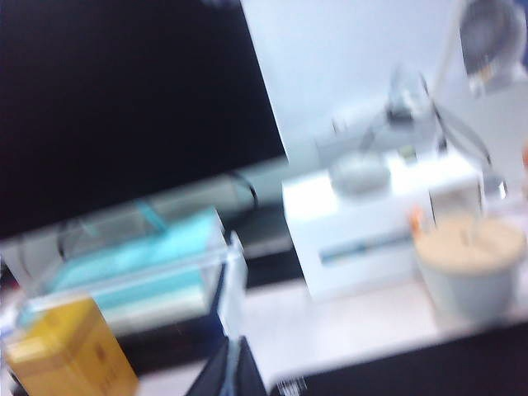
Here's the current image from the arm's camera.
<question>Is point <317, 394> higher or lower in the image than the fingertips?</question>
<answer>Point <317, 394> is lower in the image.</answer>
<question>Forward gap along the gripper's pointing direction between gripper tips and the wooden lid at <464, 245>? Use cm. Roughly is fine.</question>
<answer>24 cm in the pointing direction.</answer>
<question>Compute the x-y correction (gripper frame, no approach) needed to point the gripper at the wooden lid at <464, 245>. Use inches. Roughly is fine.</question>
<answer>The in-plane displacement from the gripper axis to the wooden lid at <464, 245> amounts to 8 in to the right and 6 in down.</answer>
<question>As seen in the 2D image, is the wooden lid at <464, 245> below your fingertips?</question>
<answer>No.</answer>
